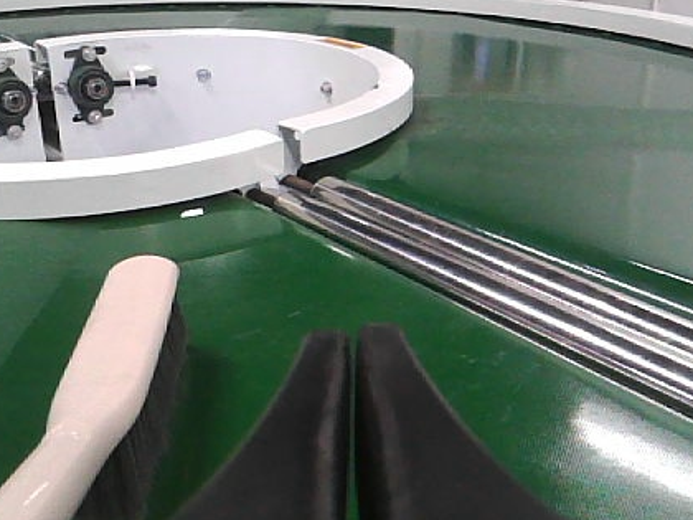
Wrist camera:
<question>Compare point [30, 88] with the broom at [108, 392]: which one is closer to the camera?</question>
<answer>the broom at [108, 392]</answer>
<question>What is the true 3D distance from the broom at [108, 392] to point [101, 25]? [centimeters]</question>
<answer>123.9 cm</answer>
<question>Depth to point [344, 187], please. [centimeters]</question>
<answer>69.4 cm</answer>
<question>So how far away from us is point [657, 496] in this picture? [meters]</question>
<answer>0.360 m</answer>
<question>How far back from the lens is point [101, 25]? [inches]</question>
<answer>56.1 in</answer>
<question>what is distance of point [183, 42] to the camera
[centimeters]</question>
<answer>112.2 cm</answer>
